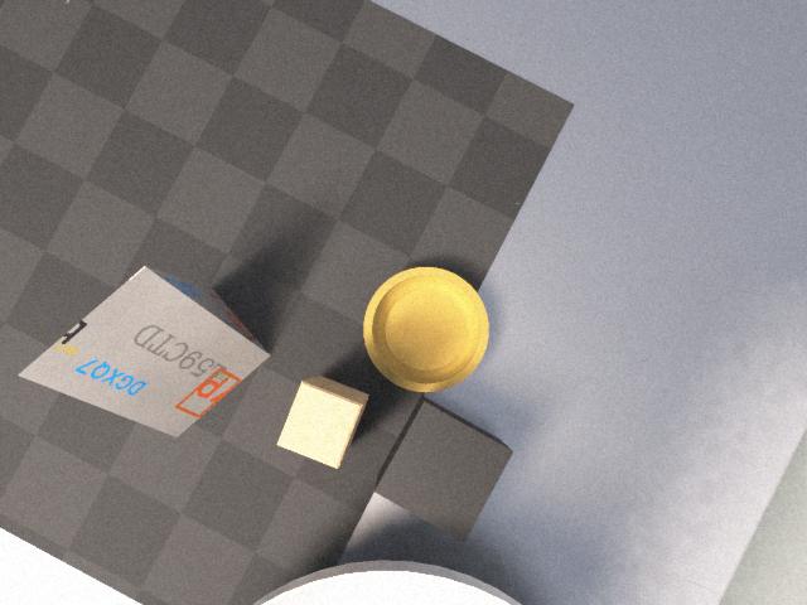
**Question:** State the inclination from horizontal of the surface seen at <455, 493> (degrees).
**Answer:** 0°.

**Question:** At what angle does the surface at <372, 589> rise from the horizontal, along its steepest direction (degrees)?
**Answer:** 39°.

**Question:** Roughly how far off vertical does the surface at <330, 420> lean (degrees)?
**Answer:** 90°.

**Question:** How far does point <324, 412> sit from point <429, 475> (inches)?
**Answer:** 2 inches.

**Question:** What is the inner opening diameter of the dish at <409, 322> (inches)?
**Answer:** 2 inches.

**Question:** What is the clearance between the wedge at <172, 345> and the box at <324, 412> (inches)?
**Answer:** 1 inch.

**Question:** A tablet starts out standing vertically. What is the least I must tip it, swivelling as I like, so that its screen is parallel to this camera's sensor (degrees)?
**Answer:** 86°.

